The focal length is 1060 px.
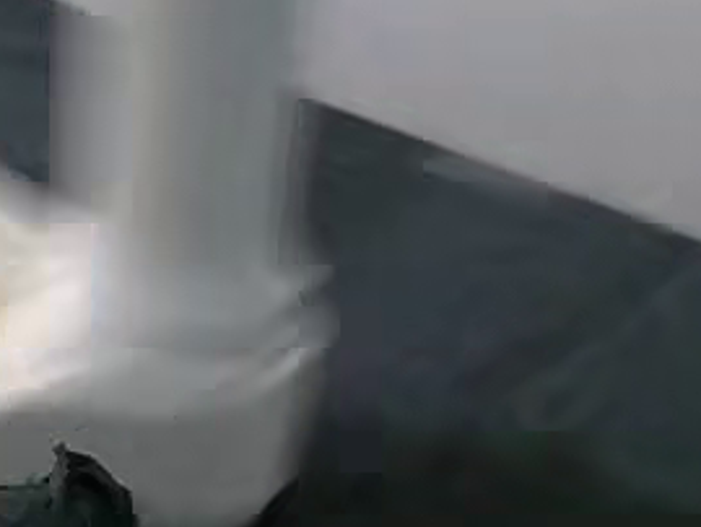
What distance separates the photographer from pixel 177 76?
18.5 centimetres

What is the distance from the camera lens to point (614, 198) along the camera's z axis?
1.591 ft

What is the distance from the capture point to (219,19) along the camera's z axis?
0.594 feet

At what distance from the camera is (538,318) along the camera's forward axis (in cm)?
37.7

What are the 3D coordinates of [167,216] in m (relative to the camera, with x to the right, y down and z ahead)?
(-0.032, -0.008, 0.191)

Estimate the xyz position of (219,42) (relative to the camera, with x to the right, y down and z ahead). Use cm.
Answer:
(-2.2, -3.6, 18.2)

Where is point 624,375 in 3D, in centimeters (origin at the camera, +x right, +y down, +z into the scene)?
(9.1, 3.8, 34.9)

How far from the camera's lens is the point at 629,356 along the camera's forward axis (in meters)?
0.362

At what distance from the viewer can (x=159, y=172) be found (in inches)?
7.46

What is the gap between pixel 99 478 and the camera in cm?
9.9

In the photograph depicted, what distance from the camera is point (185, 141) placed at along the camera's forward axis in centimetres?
18.8

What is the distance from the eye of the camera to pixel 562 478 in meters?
0.281
